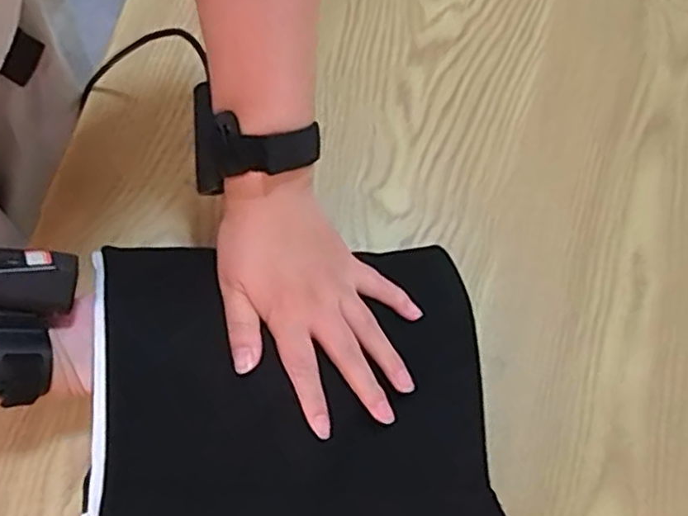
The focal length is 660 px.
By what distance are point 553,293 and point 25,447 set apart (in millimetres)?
413

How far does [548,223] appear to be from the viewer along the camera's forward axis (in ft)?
1.82

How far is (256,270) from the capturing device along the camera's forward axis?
15.46 inches

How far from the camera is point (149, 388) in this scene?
0.37 meters

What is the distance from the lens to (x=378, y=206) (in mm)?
538

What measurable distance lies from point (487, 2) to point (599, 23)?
0.319ft

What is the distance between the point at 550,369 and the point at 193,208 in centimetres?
29.8

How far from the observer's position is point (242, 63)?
14.26 inches

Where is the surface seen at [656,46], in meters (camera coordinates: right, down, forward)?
(0.258, -0.173, 0.622)

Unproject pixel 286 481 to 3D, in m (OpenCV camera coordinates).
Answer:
(-0.036, 0.137, 0.387)

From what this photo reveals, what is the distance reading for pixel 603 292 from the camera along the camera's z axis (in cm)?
53.8

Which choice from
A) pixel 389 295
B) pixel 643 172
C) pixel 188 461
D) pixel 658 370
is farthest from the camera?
pixel 643 172

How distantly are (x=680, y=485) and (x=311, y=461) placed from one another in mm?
275

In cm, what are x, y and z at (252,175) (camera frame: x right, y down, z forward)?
(-5.4, -4.6, 38.4)

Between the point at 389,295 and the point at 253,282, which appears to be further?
the point at 389,295

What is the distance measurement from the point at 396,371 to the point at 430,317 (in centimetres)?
4.6

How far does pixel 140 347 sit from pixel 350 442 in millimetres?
140

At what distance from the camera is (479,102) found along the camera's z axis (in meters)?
0.58

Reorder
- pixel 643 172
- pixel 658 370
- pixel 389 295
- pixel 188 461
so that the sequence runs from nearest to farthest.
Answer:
pixel 188 461 < pixel 389 295 < pixel 658 370 < pixel 643 172

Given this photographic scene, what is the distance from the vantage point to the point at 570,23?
0.63 m

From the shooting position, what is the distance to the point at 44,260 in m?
0.37
